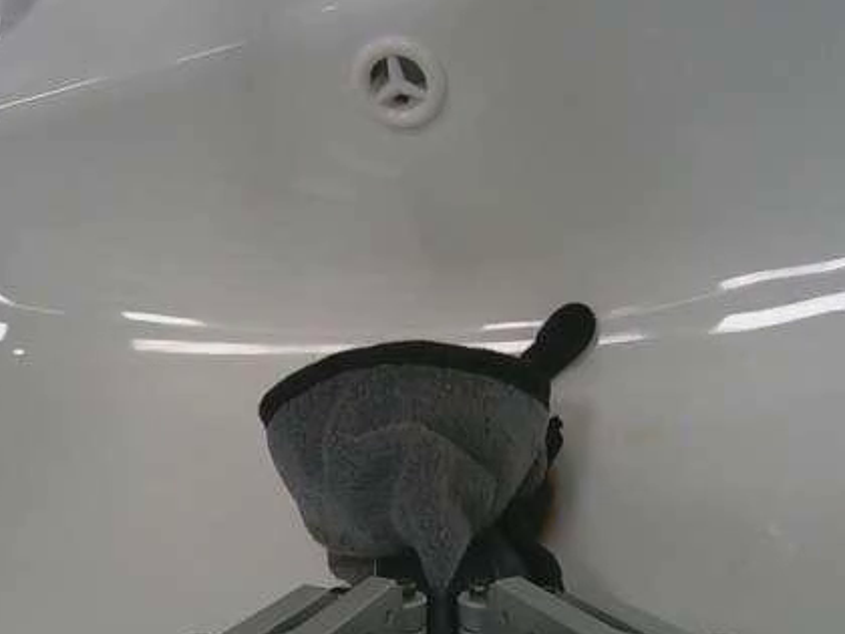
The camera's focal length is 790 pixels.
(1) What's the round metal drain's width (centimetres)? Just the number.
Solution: 2.5
